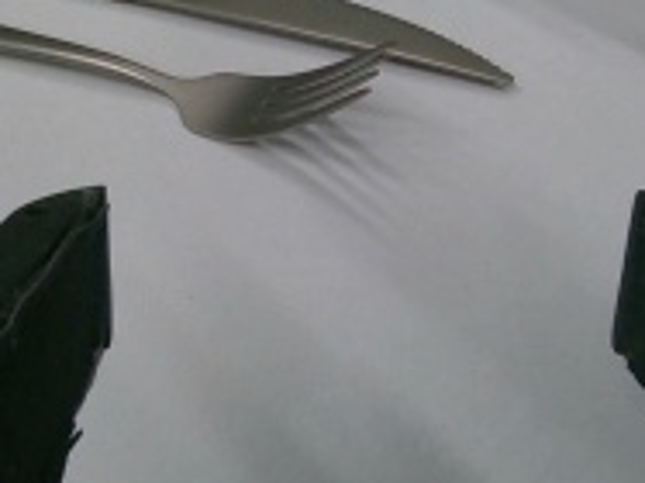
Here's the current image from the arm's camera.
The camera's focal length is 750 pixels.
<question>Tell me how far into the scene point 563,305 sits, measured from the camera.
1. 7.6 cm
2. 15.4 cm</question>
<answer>2</answer>
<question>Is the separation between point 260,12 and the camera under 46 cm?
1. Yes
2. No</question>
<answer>1</answer>
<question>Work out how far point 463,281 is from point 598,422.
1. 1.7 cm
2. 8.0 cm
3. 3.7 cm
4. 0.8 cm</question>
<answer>3</answer>
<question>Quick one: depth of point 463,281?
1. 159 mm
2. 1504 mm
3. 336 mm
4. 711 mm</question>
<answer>1</answer>
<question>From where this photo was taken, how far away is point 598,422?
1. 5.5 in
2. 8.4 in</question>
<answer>1</answer>
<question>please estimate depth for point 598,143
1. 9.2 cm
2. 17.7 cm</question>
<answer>2</answer>
